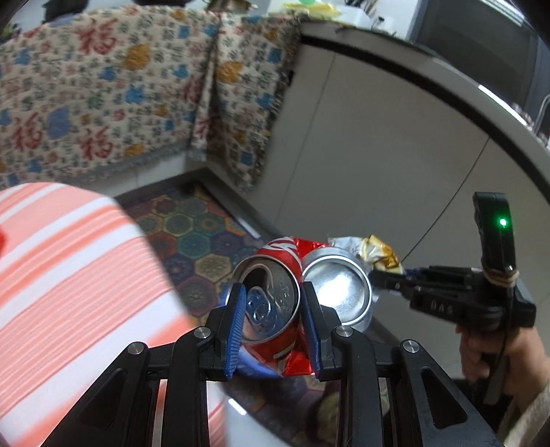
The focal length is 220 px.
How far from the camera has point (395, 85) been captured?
392 mm

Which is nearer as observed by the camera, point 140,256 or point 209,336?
point 209,336

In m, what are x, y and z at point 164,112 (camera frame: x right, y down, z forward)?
(-0.387, -0.396, 0.670)

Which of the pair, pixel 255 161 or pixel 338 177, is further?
pixel 255 161

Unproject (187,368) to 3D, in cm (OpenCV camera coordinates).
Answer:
(-2.7, 4.4, 5.6)

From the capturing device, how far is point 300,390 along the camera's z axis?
0.534m

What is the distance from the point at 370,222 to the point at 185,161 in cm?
77.6

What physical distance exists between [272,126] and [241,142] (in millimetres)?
119

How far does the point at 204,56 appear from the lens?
0.620 meters

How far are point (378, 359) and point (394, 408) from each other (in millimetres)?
20

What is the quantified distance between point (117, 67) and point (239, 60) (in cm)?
38.7

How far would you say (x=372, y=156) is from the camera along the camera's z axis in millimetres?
504

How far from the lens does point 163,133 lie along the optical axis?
2.387ft

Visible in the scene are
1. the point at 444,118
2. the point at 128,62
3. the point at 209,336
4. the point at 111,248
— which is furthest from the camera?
the point at 128,62

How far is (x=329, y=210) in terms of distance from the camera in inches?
25.62

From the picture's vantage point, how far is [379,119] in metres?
0.455

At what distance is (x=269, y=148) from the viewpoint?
28.77 inches

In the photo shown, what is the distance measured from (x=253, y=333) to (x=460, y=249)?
1.703 ft

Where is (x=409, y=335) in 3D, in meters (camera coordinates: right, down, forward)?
(0.411, 0.331, 0.542)

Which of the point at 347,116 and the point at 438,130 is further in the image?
the point at 347,116

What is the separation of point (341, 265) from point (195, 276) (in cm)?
67.5

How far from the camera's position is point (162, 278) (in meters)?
0.205

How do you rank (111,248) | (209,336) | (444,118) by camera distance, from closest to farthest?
(209,336)
(111,248)
(444,118)
